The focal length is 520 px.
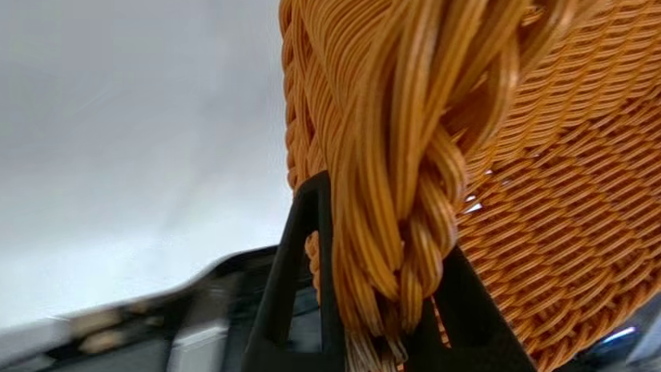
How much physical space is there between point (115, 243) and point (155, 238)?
31mm

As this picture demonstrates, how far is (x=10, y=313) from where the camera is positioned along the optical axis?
337 millimetres

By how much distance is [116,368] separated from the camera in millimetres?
436

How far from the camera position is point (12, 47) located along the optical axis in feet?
0.906

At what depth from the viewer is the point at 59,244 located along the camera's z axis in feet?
1.119

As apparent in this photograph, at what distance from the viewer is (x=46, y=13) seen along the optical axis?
28.0 centimetres

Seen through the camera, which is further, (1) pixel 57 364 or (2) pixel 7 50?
(1) pixel 57 364

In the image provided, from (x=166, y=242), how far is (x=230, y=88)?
12.9 cm

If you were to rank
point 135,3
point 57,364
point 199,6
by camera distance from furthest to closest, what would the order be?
point 57,364
point 199,6
point 135,3

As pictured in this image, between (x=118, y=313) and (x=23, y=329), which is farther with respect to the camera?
(x=118, y=313)

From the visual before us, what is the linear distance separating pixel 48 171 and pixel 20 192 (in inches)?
0.79

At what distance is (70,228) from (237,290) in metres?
0.219

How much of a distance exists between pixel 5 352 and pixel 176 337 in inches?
5.73

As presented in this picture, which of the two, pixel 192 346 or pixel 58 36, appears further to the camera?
pixel 192 346

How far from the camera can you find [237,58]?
1.230 ft

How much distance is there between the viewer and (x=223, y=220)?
43.3 cm

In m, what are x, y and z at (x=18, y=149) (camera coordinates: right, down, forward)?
(-0.182, -0.021, 0.299)

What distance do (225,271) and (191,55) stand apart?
235 mm

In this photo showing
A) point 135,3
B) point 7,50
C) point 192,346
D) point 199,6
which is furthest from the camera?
point 192,346

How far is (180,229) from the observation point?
40.6 centimetres

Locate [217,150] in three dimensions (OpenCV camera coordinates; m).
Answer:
(-0.087, -0.027, 0.398)

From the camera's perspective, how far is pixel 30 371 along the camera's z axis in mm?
384

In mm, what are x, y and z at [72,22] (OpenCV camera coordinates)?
(-145, -91, 291)
